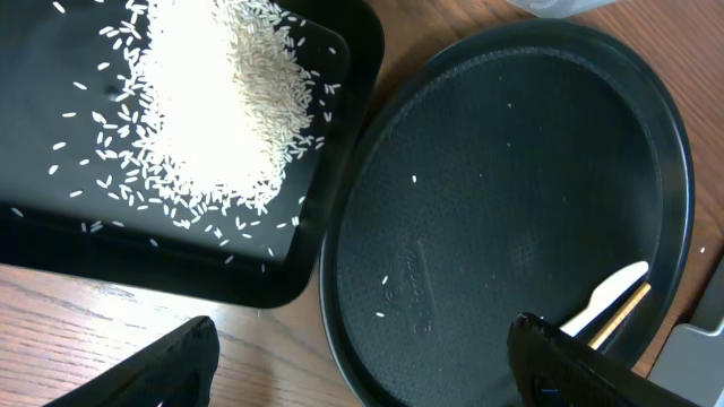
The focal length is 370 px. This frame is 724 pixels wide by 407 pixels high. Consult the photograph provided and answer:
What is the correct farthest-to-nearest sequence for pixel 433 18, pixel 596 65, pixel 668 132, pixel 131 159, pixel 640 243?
1. pixel 640 243
2. pixel 668 132
3. pixel 596 65
4. pixel 433 18
5. pixel 131 159

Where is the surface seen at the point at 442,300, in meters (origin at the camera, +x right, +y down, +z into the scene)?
(0.064, 0.079, 0.302)

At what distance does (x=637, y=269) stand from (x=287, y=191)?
0.350 meters

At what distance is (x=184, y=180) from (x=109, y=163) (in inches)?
1.64

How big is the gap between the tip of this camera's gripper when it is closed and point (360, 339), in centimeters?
20.3

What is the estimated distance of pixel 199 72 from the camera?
0.219 metres

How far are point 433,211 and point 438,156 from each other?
4.3 cm

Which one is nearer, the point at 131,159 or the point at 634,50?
the point at 131,159

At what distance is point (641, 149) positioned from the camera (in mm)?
340

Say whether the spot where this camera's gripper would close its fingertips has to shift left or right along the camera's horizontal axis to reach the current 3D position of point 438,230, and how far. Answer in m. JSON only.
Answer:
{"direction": "right", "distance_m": 0.058}

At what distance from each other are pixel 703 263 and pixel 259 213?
47.0cm

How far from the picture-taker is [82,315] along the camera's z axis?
22.7 cm

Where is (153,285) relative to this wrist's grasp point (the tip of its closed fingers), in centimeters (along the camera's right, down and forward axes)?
(-12.1, 1.3, 11.4)

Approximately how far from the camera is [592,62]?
299 mm

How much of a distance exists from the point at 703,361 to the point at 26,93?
1.949 ft

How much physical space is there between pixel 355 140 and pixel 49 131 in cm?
17.4

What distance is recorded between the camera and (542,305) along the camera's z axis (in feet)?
1.101

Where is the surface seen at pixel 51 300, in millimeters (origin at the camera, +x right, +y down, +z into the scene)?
(-190, 58, 220)

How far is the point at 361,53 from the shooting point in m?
0.236

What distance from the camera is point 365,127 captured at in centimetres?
26.0

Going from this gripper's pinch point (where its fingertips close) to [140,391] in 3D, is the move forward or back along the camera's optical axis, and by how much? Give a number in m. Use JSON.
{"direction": "back", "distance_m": 0.032}

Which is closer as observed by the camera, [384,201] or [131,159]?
[131,159]

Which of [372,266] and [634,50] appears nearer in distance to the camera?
[372,266]

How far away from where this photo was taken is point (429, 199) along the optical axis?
281 mm

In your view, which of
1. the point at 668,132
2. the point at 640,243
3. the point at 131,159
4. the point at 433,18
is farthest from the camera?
the point at 640,243

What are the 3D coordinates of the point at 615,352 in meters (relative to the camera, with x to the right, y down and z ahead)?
(0.258, 0.153, 0.374)

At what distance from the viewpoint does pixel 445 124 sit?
0.274m
